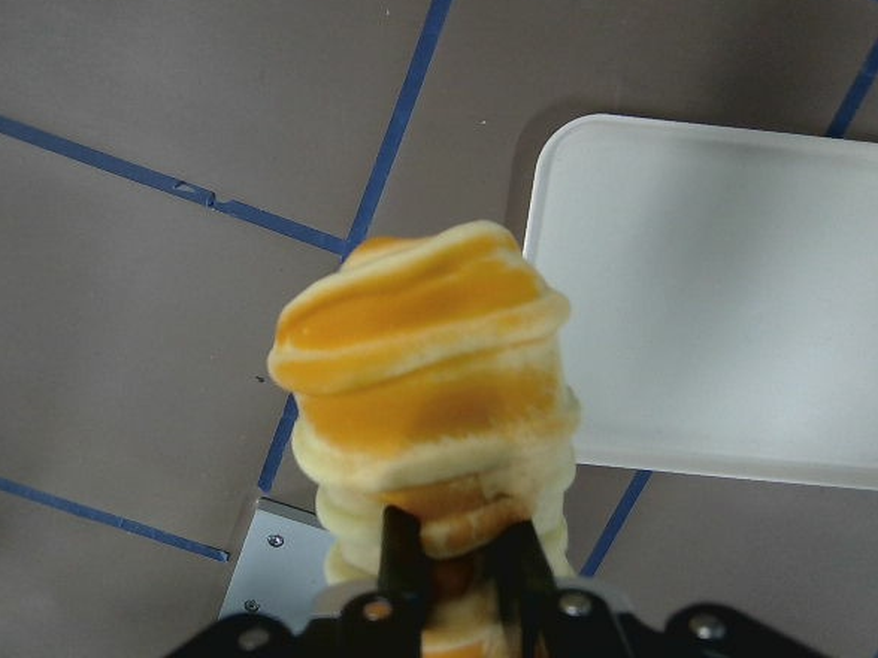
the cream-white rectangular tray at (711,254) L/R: right
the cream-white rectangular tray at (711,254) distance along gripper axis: 26.5 cm
